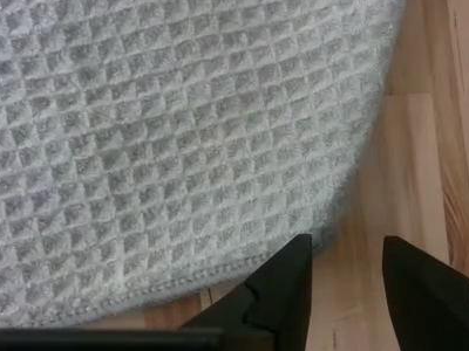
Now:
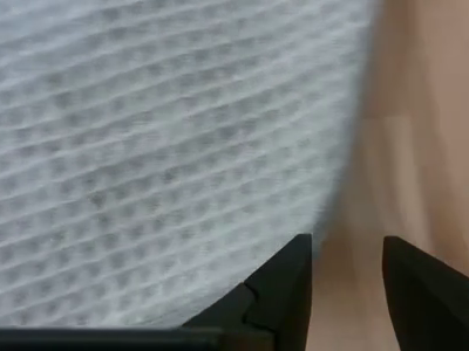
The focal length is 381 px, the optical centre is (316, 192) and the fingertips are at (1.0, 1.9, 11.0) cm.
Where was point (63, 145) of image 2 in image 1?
[77, 99]
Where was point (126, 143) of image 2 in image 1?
[142, 102]
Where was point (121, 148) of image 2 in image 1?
[137, 107]
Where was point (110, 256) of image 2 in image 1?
[119, 218]
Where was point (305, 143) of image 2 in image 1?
[328, 115]
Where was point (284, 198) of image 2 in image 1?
[302, 171]
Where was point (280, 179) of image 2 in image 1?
[300, 151]
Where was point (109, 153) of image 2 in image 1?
[124, 112]
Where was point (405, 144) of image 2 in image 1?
[427, 123]
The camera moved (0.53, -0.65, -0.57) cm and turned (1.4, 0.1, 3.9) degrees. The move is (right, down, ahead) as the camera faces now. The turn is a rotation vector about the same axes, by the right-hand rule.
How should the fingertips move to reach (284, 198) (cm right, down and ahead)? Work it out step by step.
In image 1: (302, 171)
Lens distortion: small
With the camera's turn undone = (302, 171) rotated by (-1.4, -0.1, -3.9) degrees = (300, 181)
Shift in y = 181 - 198 = -17 px
Pixels from centre = 181 - 192 = -11 px
Depth = (focal length × move down - pixels from centre × move ahead) / shift = (381 × (-0.65) - (-11) × (-0.57)) / (-17) = (-247.65 - 6.27) / (-17) = -253.92 / (-17) = 14.9 cm
Right of the camera = (x - centre x) × depth / focal length = (284 - 316) × 14.9 / 381 = -1.3 cm
Down from the camera = (y - centre y) × depth / focal length = (198 - 192) × 14.9 / 381 = 0.2 cm
Offset = (right, down, depth) - fingertips = (-1.3, 0.2, 14.9) - (1.0, 1.9, 11.0) = (-2.3, -1.7, 3.9) cm
Is that point where the fingertips would close? no
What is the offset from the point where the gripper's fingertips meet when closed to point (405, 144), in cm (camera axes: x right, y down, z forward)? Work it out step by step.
In image 1: (427, 123)
Lens distortion: small
With the camera's turn undone = (427, 123) rotated by (-1.4, -0.1, -3.9) degrees = (421, 125)
Shift in y = 125 - 144 = -19 px
Pixels from centre = 125 - 192 = -67 px
Depth = (focal length × move down - pixels from centre × move ahead) / shift = (381 × (-0.65) - (-67) × (-0.57)) / (-19) = (-247.65 - 38.19) / (-19) = -285.84 / (-19) = 15.0 cm
Right of the camera = (x - centre x) × depth / focal length = (405 - 316) × 15.0 / 381 = 3.5 cm
Down from the camera = (y - centre y) × depth / focal length = (144 - 192) × 15.0 / 381 = -1.9 cm
Offset = (right, down, depth) - fingertips = (3.5, -1.9, 15.0) - (1.0, 1.9, 11.0) = (2.5, -3.8, 4.0) cm
Is that point where the fingertips would close? no
